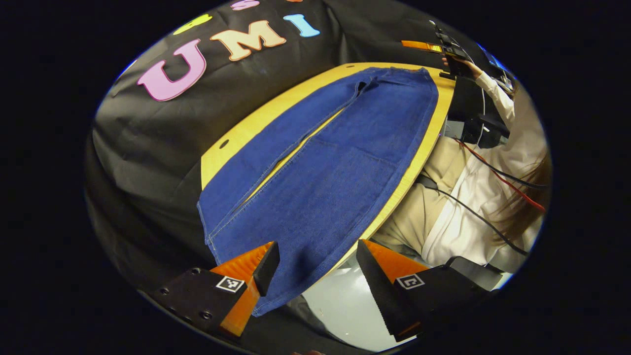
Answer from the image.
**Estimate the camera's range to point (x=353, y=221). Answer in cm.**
17.7 centimetres.

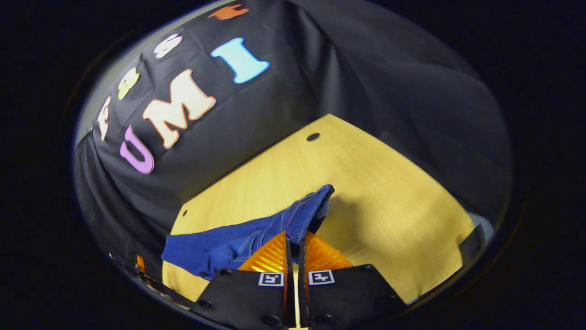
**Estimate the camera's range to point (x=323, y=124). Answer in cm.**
54.9 centimetres.

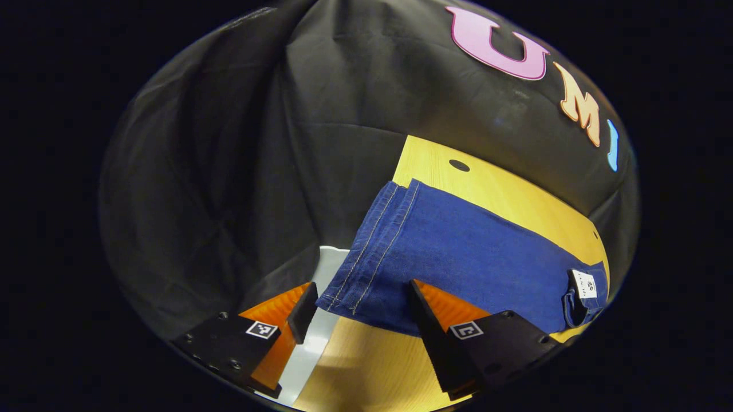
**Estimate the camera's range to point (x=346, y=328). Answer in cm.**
10.8 centimetres.

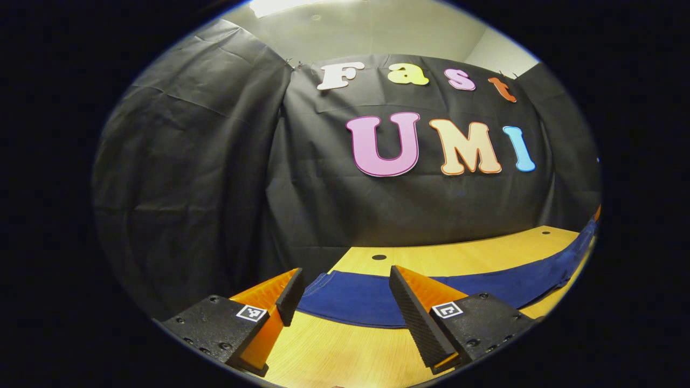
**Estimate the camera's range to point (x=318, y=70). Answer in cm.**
97.0 centimetres.

